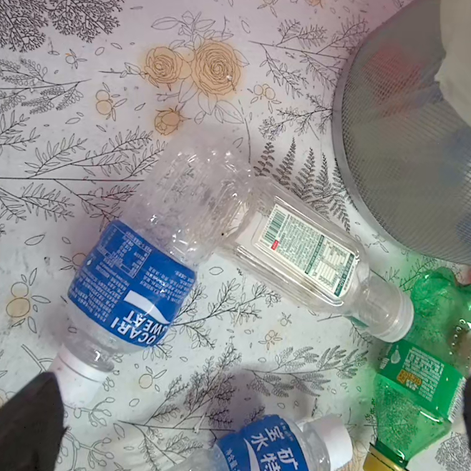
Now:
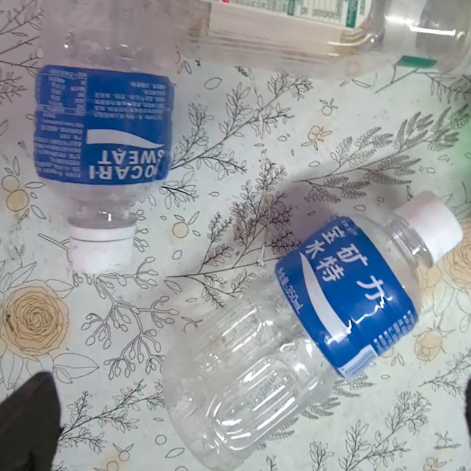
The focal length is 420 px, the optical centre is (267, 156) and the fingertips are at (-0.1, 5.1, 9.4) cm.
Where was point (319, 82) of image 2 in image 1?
[286, 299]
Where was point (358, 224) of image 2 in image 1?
[291, 429]
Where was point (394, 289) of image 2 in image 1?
out of view
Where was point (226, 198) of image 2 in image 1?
[191, 366]
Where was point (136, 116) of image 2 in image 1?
[165, 296]
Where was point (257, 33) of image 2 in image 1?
[277, 270]
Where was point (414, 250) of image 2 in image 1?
[320, 460]
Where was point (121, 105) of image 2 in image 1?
[161, 284]
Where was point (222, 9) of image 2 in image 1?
[267, 251]
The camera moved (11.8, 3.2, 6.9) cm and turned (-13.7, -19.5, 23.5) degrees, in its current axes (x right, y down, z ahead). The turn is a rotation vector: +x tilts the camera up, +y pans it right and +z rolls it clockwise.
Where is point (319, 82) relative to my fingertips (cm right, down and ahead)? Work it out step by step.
Same point in image 1: (286, 299)
Lens distortion: small
Corrected for the turn = (286, 299) rotated by (13.7, 19.5, -23.5) degrees = (469, 153)
Parallax in x = 469 − 319 = 150 px
Pixels from centre = 469 − 267 = 202 px
Depth = (focal length × move right − pixels from centre × move ahead) ÷ parallax = (420 × 11.8 − 202 × 6.9) ÷ 150 = (4956 − 1393.8) ÷ 150 = 3562.2 ÷ 150 = 23.7 cm
Right of the camera ≈ 2.9 cm
Down from the camera ≈ -4.0 cm
Offset = (right, down, depth) − fingertips = (2.9, -4.0, 23.7) − (-0.1, 5.1, 9.4) = (3.0, -9.1, 14.3) cm
Between the fingers? no
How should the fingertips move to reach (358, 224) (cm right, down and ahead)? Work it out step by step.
Same point in image 1: (291, 429)
Lens distortion: small
Corrected for the turn = (291, 429) rotated by (13.7, 19.5, -23.5) degrees = (520, 268)
Parallax in x = 520 − 358 = 162 px
Pixels from centre = 520 − 267 = 253 px
Depth = (focal length × move right − pixels from centre × move ahead) ÷ parallax = (420 × 11.8 − 253 × 6.9) ÷ 162 = (4956 − 1745.7) ÷ 162 = 3210.3 ÷ 162 = 19.8 cm
Right of the camera ≈ 4.3 cm
Down from the camera ≈ 3.0 cm
Offset = (right, down, depth) − fingertips = (4.3, 3.0, 19.8) − (-0.1, 5.1, 9.4) = (4.4, -2.1, 10.4) cm
Between the fingers? no
